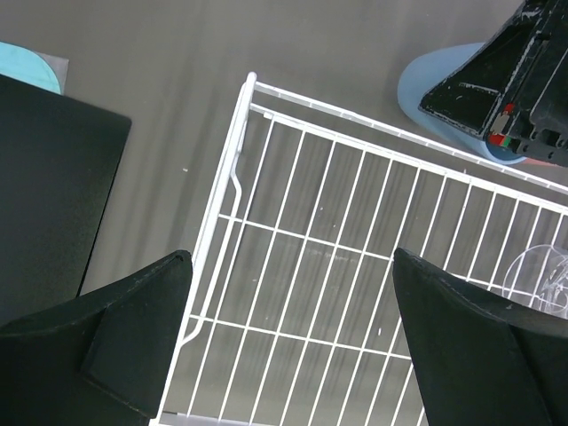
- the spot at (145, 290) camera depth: 10.5 cm.
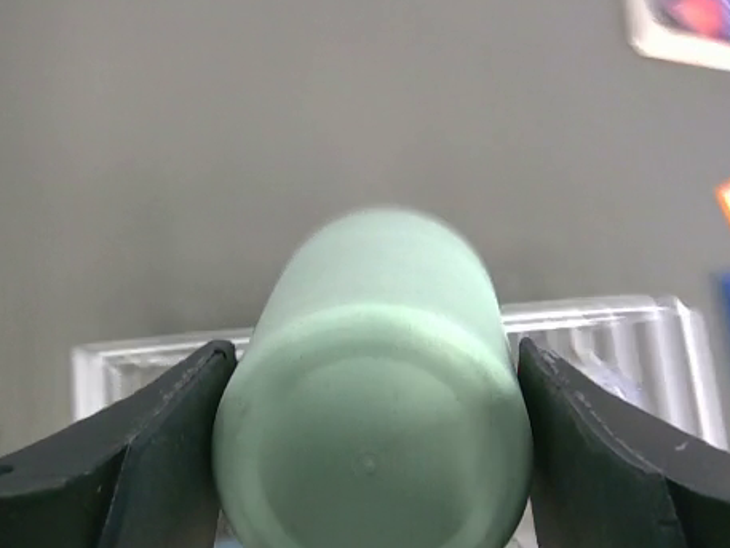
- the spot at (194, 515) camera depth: 11.1 cm.
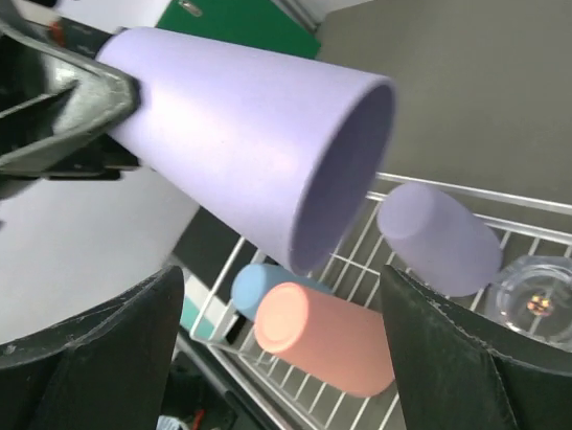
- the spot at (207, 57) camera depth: 16.9 cm.
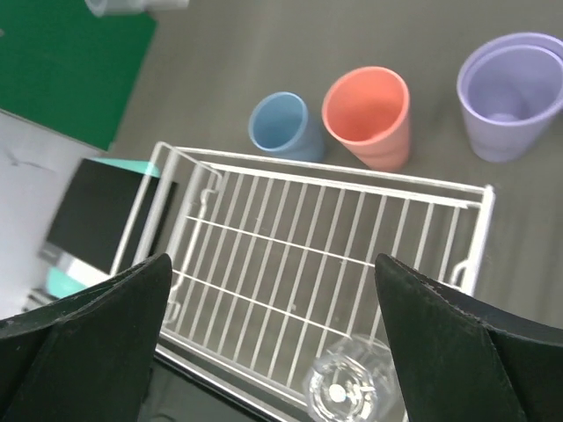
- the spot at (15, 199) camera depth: 70.5 cm.
